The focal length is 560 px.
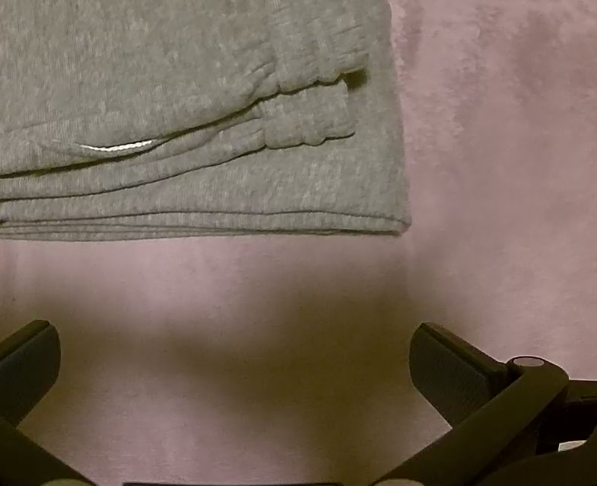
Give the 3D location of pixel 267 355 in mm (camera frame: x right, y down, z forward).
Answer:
(-16, 59, 294)

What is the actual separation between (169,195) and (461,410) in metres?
0.203

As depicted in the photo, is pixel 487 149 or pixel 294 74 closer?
pixel 294 74

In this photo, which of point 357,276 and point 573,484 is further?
point 357,276

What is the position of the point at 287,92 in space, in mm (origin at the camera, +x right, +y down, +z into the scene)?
(-5, -77, 282)

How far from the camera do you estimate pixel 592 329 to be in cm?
31.9

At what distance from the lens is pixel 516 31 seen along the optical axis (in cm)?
37.4

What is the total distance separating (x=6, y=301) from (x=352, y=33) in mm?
237

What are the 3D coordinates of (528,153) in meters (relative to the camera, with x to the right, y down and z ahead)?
(0.152, -0.055, 0.346)

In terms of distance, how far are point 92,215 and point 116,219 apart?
0.013 meters

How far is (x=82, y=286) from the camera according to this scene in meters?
0.293

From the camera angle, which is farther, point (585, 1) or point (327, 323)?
point (585, 1)

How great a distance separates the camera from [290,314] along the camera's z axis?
0.302 metres

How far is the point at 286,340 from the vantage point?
297 millimetres

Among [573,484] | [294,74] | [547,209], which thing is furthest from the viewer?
[547,209]

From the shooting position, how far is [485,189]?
1.102ft

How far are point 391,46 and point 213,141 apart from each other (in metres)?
0.129

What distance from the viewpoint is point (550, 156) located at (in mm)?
348

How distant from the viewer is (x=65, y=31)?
0.285m

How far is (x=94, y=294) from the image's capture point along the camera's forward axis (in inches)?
11.50

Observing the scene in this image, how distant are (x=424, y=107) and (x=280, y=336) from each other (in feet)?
0.552

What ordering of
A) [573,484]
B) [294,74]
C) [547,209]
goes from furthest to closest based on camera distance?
[547,209] > [294,74] > [573,484]

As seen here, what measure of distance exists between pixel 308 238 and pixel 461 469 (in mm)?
250
